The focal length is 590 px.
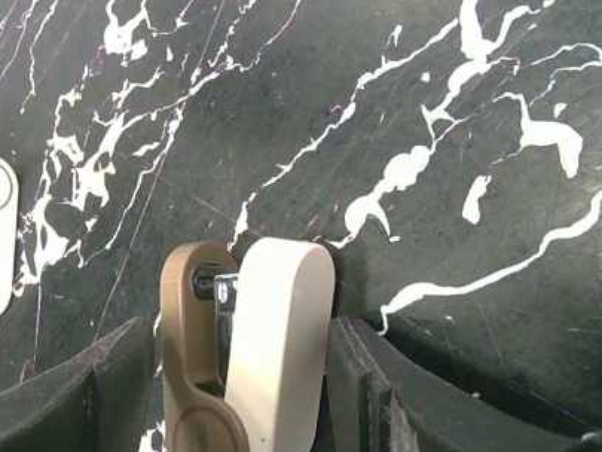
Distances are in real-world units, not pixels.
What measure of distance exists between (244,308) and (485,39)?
0.279 feet

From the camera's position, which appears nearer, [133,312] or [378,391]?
[378,391]

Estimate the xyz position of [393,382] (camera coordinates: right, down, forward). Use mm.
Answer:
(15, 26, 97)

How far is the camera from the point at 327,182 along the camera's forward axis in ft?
0.526

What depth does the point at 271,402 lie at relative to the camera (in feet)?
0.451

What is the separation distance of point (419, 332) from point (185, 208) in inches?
3.37

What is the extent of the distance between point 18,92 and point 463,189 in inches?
7.55

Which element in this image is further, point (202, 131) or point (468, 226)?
point (202, 131)

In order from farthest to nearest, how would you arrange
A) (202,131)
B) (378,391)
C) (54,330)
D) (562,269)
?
(54,330)
(202,131)
(562,269)
(378,391)

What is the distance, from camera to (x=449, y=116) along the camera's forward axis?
0.474 ft

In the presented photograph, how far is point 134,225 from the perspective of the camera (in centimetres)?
19.9

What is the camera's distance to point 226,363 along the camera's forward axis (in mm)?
151

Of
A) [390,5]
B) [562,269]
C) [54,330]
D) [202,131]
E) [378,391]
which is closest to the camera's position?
[378,391]

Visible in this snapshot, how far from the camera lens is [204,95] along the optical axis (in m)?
0.187

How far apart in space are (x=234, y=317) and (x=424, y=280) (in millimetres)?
48

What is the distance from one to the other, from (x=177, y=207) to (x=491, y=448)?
0.143 metres

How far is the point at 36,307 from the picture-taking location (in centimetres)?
22.5

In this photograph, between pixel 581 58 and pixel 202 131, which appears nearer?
pixel 581 58

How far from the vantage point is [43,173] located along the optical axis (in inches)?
8.99

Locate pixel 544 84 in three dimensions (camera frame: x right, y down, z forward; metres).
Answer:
(0.054, -0.031, 0.134)

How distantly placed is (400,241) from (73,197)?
0.132m

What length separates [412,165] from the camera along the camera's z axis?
0.148m

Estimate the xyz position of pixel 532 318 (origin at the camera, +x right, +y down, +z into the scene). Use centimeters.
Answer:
(5.1, 2.1, 13.0)
